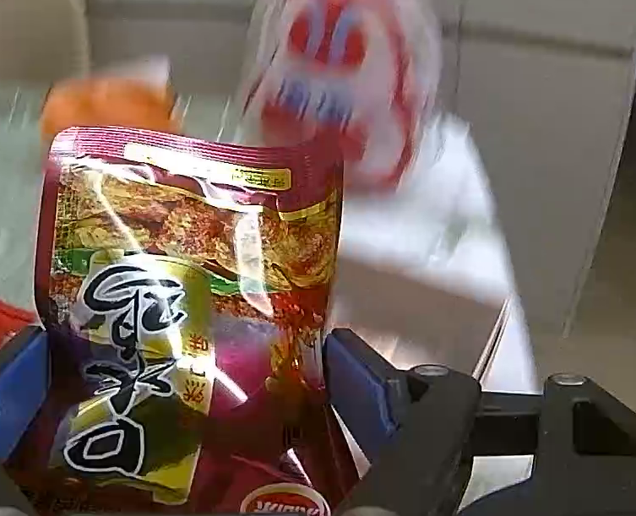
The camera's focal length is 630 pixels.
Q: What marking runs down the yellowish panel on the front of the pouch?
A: Large black brush-style characters outlined in white
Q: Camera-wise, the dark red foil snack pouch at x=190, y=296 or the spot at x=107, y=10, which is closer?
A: The dark red foil snack pouch at x=190, y=296
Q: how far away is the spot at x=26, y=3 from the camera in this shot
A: About 1.34 metres
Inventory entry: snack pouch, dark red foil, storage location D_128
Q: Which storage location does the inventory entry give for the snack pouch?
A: The storage location given for the snack pouch is D_128.
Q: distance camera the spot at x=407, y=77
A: About 0.58 metres
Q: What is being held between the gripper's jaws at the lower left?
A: A shiny dark red food pouch
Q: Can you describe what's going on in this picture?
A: A gripper with blue pads is holding a shiny dark red food pouch up close to the camera. Behind it, blurred, are a white table with an open box, a red and white package and something orange. Pale panels or cabinets fill the background.
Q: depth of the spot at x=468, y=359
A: About 0.42 metres
